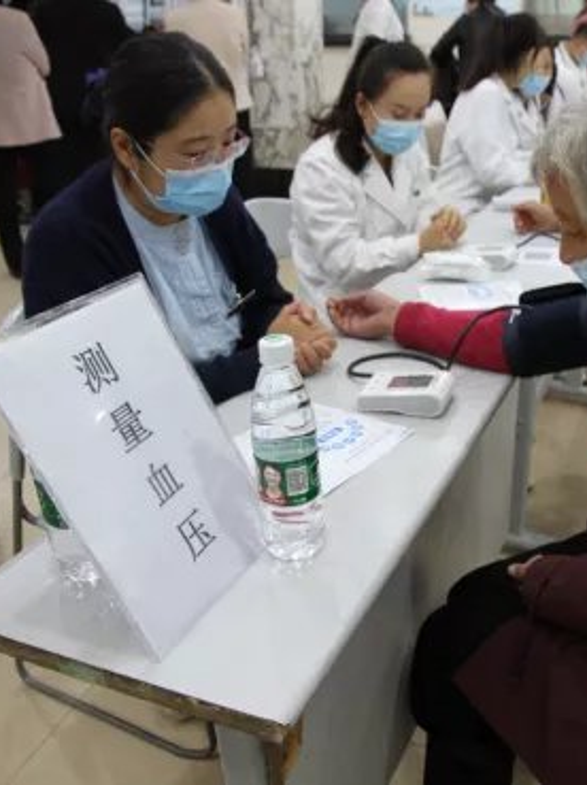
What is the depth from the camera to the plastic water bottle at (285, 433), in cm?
87.7
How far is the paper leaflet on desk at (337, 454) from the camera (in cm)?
110.0
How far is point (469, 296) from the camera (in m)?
1.669
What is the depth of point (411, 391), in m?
1.179
